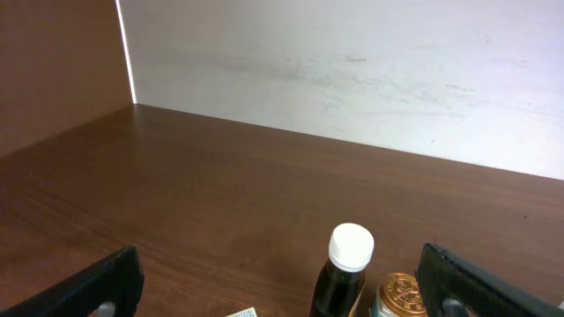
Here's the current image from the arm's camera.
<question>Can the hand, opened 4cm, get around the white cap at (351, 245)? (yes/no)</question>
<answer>yes</answer>
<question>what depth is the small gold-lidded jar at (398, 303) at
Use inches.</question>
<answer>8.9in</answer>
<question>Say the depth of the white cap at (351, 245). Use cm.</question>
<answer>20.0cm</answer>
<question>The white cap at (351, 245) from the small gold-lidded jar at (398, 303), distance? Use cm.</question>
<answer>7.6cm</answer>
